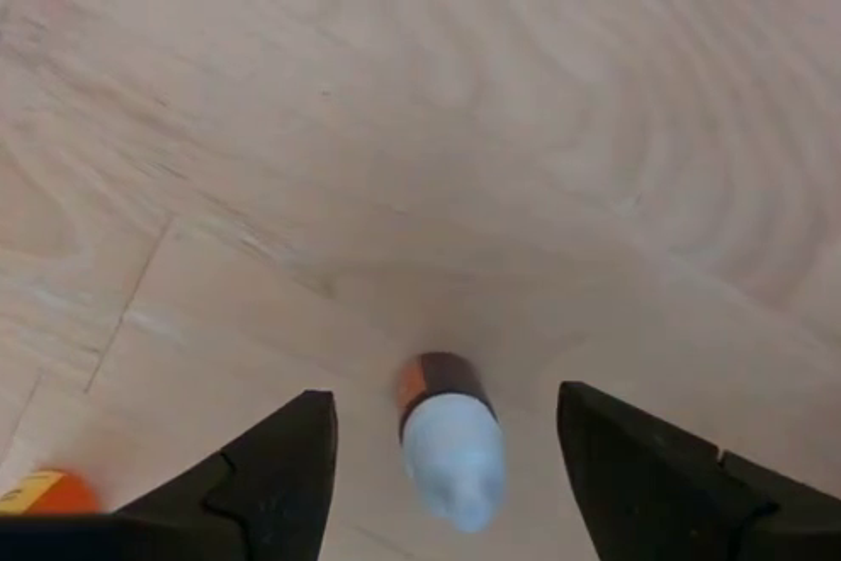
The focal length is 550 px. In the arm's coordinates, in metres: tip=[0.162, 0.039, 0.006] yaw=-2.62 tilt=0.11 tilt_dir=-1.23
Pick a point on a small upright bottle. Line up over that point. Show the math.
Small upright bottle: at (449, 446)
Going straight down, the gripper lands at: (450, 401)
Gap right in the picture ≈ -0.002 m
Gap up in the picture ≈ -0.005 m
Picture right, in the arm's axes = (cos(yaw), sin(yaw)) = (cos(-2.62), sin(-2.62)) = (-0.867, -0.498)
Picture up, in the arm's axes = (-sin(yaw), cos(yaw)) = (0.498, -0.867)
Move = gap right × picture right + gap up × picture up = -0.002 × (-0.867, -0.498) + (-0.005) × (0.498, -0.867) = (-0.001, 0.005) m
New position = tip + move = (0.162, 0.039) + (-0.001, 0.005) = (0.161, 0.044) m
Length of the move = √((-0.001)² + 0.005²) = 0.005 m
Lined up to begin with (within 0.02 m)? 0.005 < 0.02, so yes
